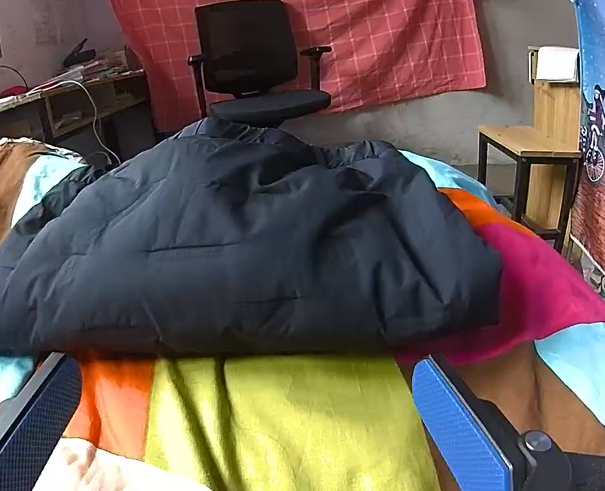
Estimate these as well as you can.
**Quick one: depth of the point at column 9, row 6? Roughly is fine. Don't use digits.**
one hundred eight centimetres

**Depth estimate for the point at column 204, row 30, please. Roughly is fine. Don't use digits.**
one hundred sixty-one centimetres

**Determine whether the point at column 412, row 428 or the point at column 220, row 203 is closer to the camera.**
the point at column 412, row 428

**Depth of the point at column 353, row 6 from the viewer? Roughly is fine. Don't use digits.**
one hundred seventy-five centimetres

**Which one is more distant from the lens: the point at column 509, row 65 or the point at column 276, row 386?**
the point at column 509, row 65

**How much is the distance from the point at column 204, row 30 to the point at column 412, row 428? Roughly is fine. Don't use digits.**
one hundred eighty-three centimetres

